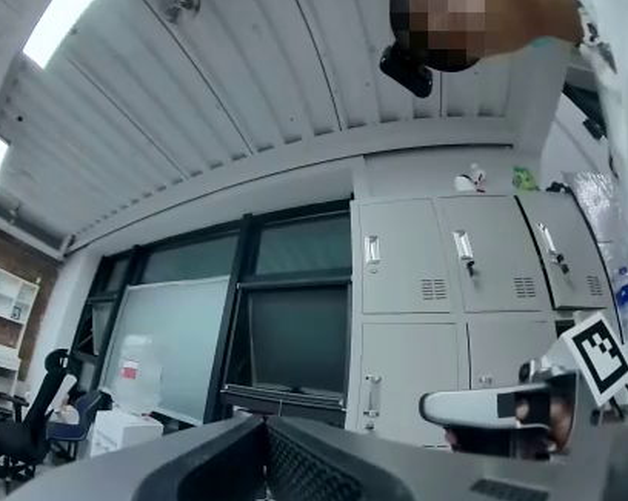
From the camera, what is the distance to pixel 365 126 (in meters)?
1.721

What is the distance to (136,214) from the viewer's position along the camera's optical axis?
218.2 cm

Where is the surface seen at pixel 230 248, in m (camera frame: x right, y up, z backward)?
(-0.781, 0.041, -2.110)

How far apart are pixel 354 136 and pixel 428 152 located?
20.55 inches

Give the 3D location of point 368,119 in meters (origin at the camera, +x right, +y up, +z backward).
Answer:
(0.417, 0.958, -1.684)

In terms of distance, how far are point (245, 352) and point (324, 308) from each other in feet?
2.184

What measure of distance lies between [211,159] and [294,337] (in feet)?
5.450

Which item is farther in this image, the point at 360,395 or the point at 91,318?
the point at 91,318

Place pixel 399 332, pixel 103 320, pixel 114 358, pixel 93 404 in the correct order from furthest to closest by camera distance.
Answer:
pixel 103 320
pixel 114 358
pixel 93 404
pixel 399 332

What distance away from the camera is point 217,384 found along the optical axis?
1252mm

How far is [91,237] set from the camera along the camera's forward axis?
7.771 ft

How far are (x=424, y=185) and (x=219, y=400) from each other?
190.2 cm

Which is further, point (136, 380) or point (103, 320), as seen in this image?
point (103, 320)

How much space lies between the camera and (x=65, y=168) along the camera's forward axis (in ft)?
5.315

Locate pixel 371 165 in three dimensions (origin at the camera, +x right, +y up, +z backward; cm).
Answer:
(40.8, 59.8, -166.7)

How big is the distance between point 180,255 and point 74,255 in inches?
88.66

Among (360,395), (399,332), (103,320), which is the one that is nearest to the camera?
(360,395)

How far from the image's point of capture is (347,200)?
6.348ft

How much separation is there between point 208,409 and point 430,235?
1545 millimetres

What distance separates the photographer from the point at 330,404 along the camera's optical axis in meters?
1.099

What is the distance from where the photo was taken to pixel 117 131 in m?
1.501

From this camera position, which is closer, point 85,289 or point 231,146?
point 231,146

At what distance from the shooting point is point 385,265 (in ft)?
2.417
